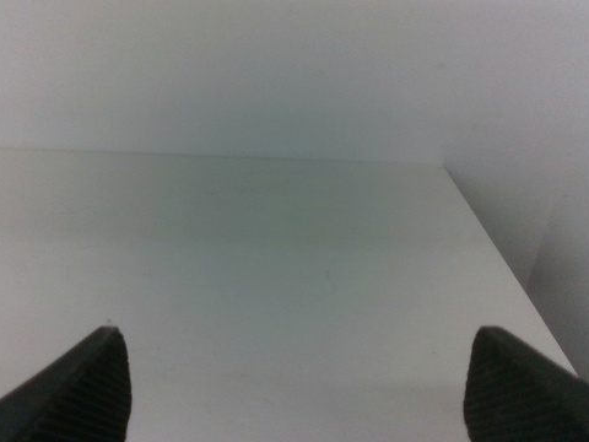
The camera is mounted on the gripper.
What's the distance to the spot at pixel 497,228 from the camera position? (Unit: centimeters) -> 70.7
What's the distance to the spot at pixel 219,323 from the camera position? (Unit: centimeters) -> 37.6
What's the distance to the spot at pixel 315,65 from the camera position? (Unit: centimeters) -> 59.1
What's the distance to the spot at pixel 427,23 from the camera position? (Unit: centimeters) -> 57.6
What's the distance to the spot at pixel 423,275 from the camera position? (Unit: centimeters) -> 44.5
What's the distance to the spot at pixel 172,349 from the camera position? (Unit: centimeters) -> 35.0
